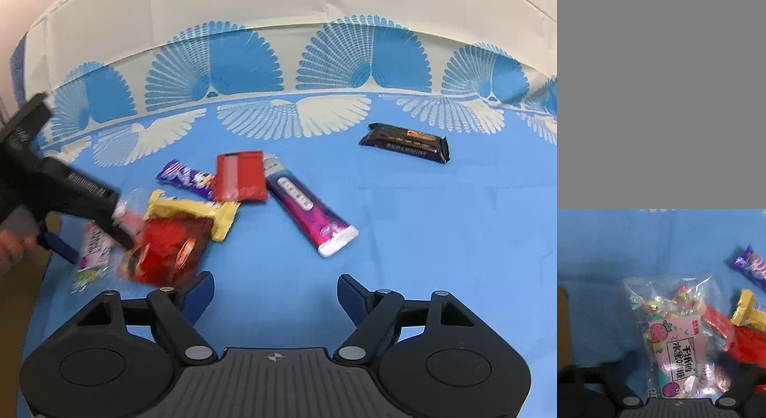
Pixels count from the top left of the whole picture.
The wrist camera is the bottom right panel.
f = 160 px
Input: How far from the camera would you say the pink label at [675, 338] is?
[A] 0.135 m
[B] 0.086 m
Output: [A] 0.135 m
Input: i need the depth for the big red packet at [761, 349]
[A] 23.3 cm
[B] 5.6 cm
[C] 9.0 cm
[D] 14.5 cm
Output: [D] 14.5 cm
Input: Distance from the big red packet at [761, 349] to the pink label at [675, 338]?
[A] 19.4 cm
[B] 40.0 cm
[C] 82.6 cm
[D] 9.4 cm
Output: [D] 9.4 cm
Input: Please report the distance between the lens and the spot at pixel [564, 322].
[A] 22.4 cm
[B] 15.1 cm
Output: [B] 15.1 cm
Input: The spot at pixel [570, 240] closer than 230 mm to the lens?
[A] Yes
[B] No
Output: [A] Yes
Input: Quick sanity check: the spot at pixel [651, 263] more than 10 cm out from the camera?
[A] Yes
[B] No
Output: [A] Yes
